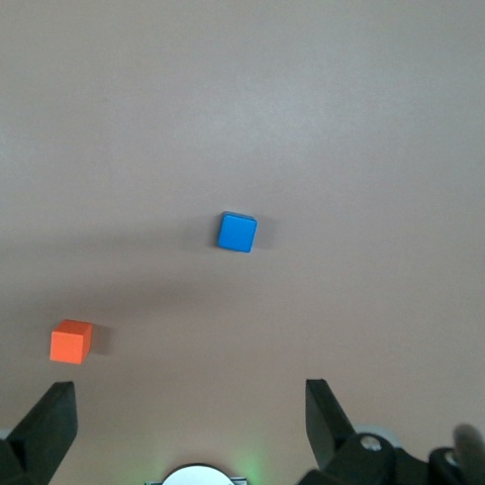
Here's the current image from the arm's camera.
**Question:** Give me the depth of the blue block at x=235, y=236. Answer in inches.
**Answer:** Approx. 22.9 inches

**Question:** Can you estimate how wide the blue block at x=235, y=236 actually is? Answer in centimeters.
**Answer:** Approx. 5.1 centimeters

